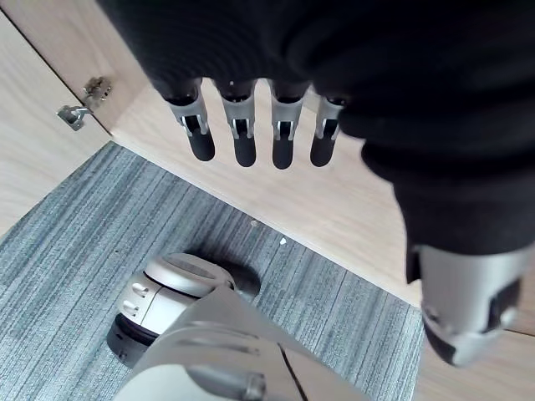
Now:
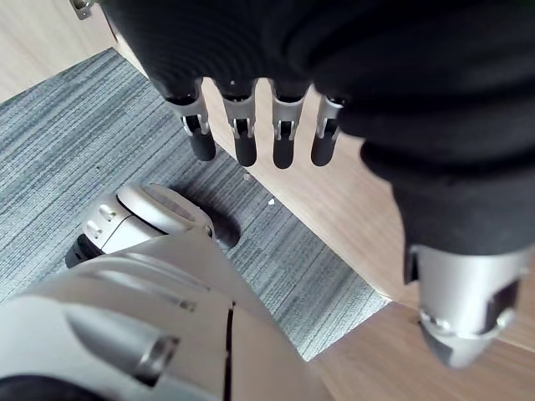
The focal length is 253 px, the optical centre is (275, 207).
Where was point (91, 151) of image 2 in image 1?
[108, 238]
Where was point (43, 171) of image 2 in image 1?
[69, 267]
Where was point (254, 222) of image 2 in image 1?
[271, 265]
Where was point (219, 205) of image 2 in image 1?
[234, 258]
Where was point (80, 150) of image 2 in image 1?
[98, 240]
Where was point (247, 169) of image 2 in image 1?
[252, 216]
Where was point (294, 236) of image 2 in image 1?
[314, 270]
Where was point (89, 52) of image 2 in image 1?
[89, 153]
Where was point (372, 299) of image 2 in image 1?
[410, 315]
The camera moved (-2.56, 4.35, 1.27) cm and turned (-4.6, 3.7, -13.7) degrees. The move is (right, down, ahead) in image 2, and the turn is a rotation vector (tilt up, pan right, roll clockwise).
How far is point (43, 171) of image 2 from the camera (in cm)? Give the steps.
Same point in image 1: (69, 267)
Lens distortion: small
Without the rotation = (69, 267) rotated by (4.6, -3.7, 13.7) degrees = (36, 194)
Disparity in y = 194 − 171 = 23 px
Pixels from centre = 194 − 207 = -13 px
Depth = (focal length × move down − pixels from centre × move ahead) / disparity = (253 × 4.35 − (-13) × 1.27) / 23 = (1100.55 − (-16.51)) / 23 = 1117.06 / 23 = 48.6 cm
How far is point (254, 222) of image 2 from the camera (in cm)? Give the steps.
Same point in image 1: (271, 265)
Lens distortion: small
Without the rotation = (271, 265) rotated by (4.6, -3.7, 13.7) degrees = (244, 240)
Disparity in y = 240 − 222 = 18 px
Pixels from centre = 240 − 207 = 33 px
Depth = (focal length × move down − pixels from centre × move ahead) / disparity = (253 × 4.35 − 33 × 1.27) / 18 = (1100.55 − 41.91) / 18 = 1058.64 / 18 = 58.8 cm
